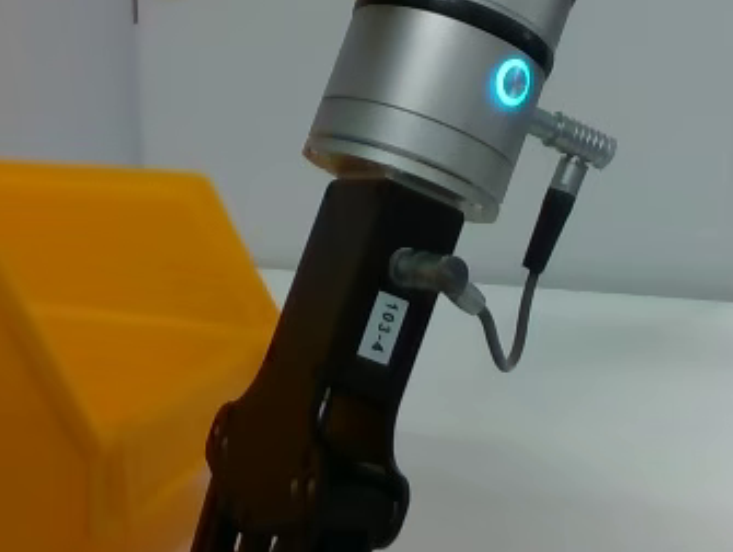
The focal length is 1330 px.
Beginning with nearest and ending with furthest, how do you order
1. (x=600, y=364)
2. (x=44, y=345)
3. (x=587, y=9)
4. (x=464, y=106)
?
(x=464, y=106) → (x=44, y=345) → (x=600, y=364) → (x=587, y=9)

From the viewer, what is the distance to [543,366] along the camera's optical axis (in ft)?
2.187

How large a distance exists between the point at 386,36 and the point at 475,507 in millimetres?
232

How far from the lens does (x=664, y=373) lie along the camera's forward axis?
25.91 inches

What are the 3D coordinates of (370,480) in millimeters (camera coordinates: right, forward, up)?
(1, 331, -51)

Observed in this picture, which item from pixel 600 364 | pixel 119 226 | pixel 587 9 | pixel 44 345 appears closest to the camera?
pixel 44 345

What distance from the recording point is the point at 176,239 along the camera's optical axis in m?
0.523

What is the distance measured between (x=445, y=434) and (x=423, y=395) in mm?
52

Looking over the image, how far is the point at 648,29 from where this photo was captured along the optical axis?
2.554 feet

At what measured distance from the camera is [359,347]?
328mm

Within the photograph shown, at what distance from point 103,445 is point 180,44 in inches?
19.57

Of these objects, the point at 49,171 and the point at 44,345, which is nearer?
the point at 44,345

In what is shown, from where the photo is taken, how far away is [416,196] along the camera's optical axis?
0.331m

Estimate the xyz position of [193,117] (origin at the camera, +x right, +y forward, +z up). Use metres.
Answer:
(-0.113, 0.868, 0.104)

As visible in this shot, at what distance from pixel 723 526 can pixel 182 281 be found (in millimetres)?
223

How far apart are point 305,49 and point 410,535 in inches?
16.96

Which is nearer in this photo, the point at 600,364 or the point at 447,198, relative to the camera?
the point at 447,198

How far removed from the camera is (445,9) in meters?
0.327

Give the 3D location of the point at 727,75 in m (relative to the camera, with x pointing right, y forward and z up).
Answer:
(0.209, 0.772, 0.116)

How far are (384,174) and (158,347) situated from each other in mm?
225

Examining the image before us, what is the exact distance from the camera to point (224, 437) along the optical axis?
353mm

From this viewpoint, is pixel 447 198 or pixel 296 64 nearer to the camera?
pixel 447 198

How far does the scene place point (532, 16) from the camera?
332 mm
